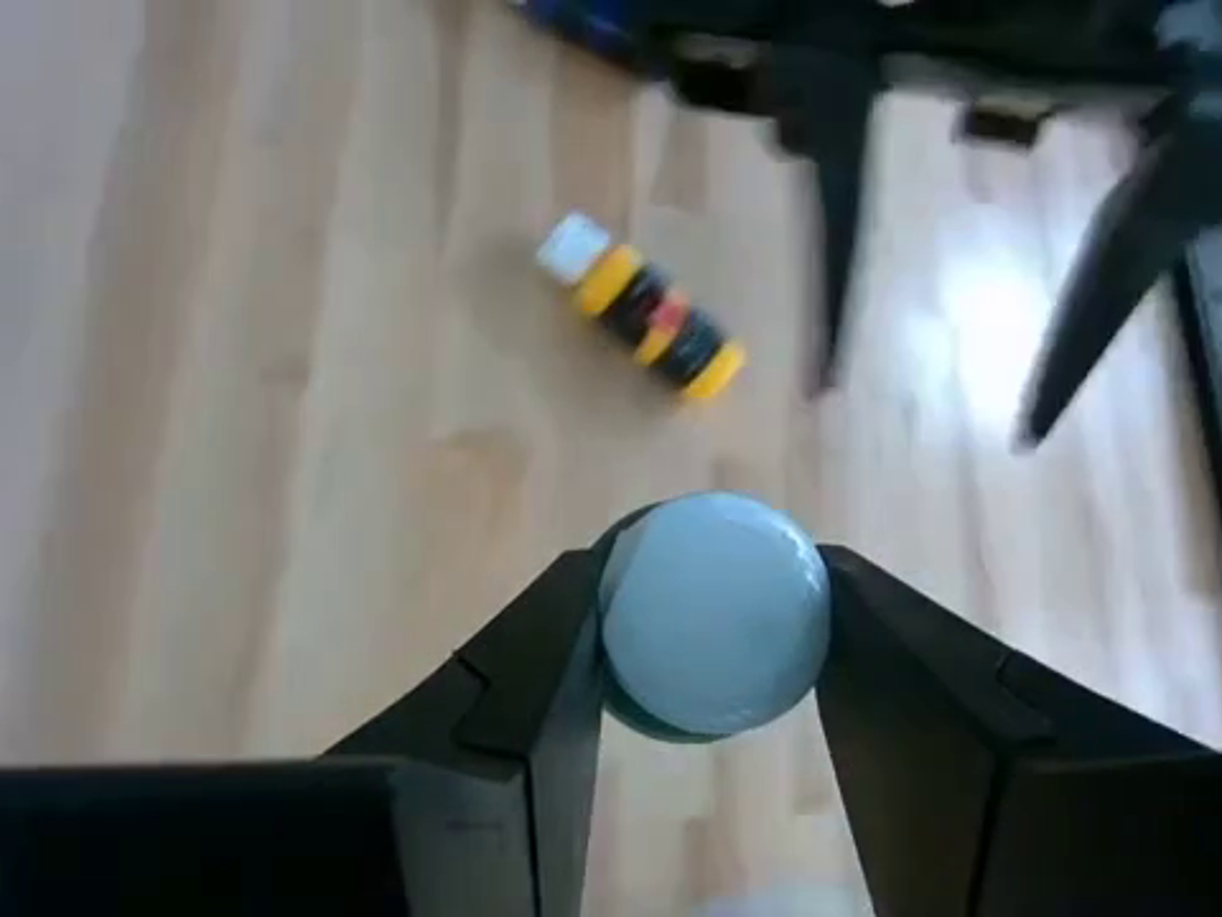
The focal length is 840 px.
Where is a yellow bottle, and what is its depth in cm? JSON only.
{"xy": [630, 301], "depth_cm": 35.9}
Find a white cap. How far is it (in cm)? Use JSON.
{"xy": [574, 250], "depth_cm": 35.7}
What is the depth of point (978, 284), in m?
0.517
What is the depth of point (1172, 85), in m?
0.179
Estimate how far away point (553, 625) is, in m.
0.083
